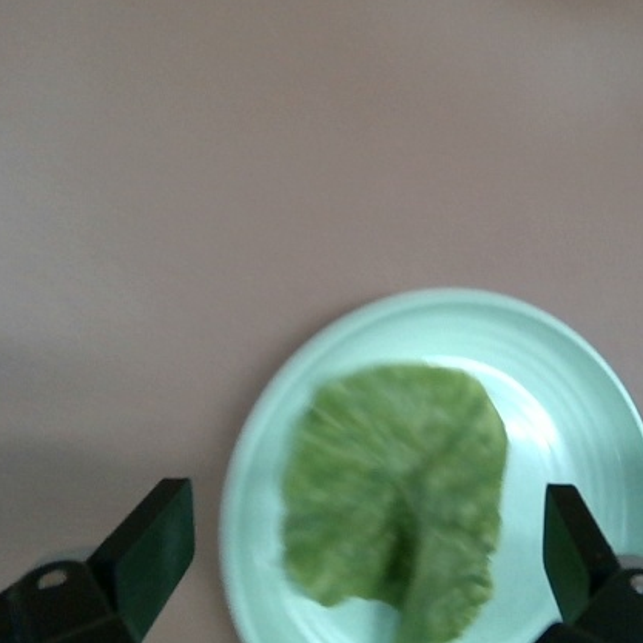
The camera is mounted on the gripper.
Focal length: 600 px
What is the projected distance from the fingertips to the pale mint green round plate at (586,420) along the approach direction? 125 mm ahead.
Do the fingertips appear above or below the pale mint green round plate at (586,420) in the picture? In the picture, the fingertips are below the pale mint green round plate at (586,420).
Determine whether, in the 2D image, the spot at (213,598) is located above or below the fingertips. The spot at (213,598) appears below the fingertips in the 2D image.
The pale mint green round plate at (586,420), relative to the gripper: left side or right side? Right for the pale mint green round plate at (586,420).
